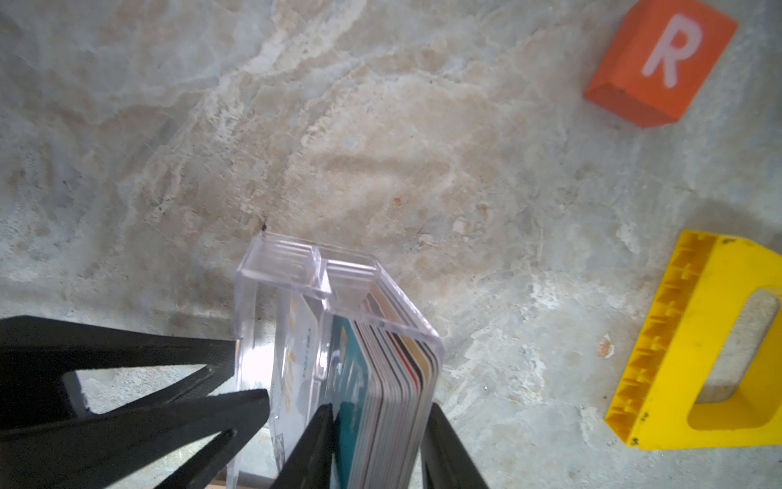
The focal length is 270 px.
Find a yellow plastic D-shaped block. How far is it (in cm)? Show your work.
Pixel: (677, 338)
Endpoints: (693, 230), (693, 448)
Size in the image = 448 - 230 = 218 px
True size ≈ 9.4 cm
Depth = focal length × true size / size in the image = 270 × 9.4 / 218 = 11.6 cm
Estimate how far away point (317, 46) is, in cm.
11.4
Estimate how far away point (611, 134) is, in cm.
11.3
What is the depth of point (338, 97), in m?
0.12
